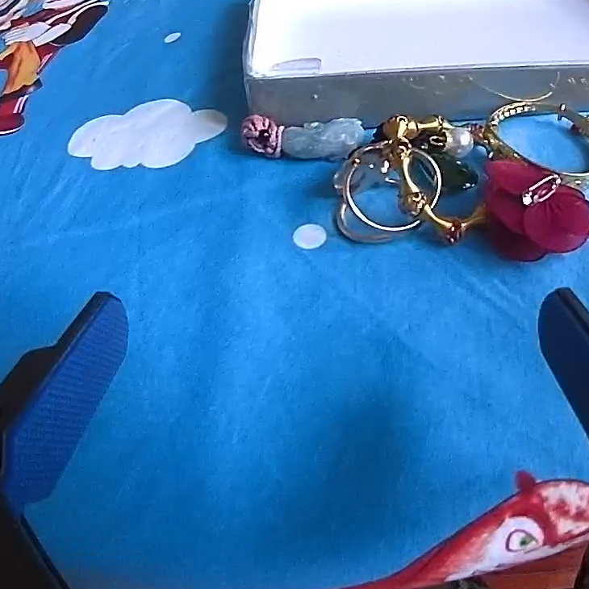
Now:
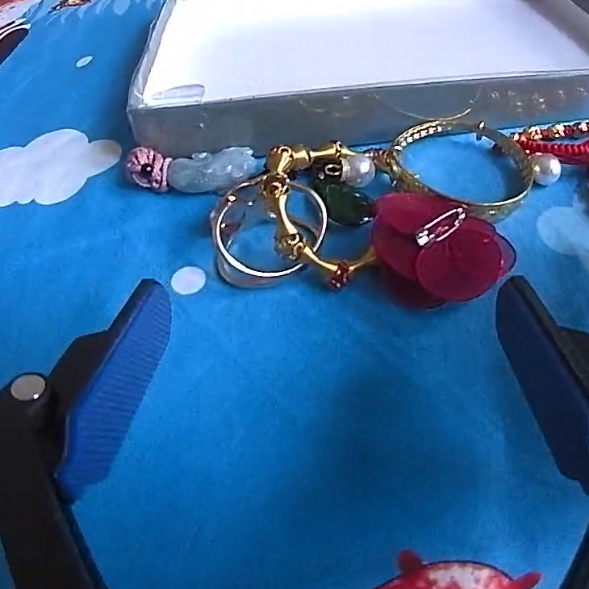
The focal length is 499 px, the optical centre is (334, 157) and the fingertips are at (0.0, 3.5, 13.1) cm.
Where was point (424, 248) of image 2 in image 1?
[529, 207]
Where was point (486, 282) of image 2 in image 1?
[581, 238]
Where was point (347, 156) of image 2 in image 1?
[448, 129]
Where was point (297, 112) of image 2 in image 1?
[401, 88]
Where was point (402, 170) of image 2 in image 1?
[499, 142]
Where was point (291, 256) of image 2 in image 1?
[413, 212]
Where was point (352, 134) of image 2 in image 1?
[449, 110]
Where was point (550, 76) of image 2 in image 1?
out of view
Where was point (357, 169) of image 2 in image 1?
[458, 140]
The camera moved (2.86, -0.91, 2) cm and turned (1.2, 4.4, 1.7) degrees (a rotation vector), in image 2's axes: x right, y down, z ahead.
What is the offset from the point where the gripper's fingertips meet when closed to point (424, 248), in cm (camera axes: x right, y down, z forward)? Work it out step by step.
Same point in image 1: (529, 207)
Lens distortion: too large to triangulate
Depth by eye ≈ 15.0 cm
Right of the camera = (x − centre x) × depth / focal length = (424 − 334) × 15.0 / 499 = 2.7 cm
Down from the camera = (y − centre y) × depth / focal length = (248 − 157) × 15.0 / 499 = 2.7 cm
Offset = (right, down, depth) − fingertips = (2.7, 2.7, 15.0) − (0.0, 3.5, 13.1) = (2.7, -0.8, 1.9) cm
Between the fingers? no
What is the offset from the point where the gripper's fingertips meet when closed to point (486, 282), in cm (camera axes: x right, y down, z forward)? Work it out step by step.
Same point in image 1: (581, 238)
Lens distortion: too large to triangulate
Depth by eye ≈ 14.2 cm
Right of the camera ≈ 4.6 cm
Down from the camera ≈ 3.8 cm
Offset = (right, down, depth) − fingertips = (4.6, 3.8, 14.2) − (0.0, 3.5, 13.1) = (4.6, 0.3, 1.1) cm
Between the fingers? maybe
